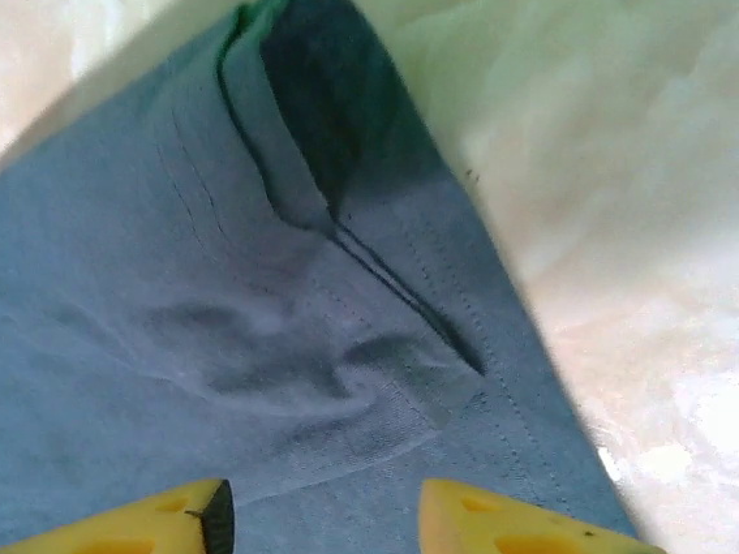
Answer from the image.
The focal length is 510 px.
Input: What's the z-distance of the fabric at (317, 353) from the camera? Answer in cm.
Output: approximately 15.0 cm
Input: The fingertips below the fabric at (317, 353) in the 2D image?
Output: yes
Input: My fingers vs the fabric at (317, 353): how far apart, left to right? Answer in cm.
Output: left 0.2 cm
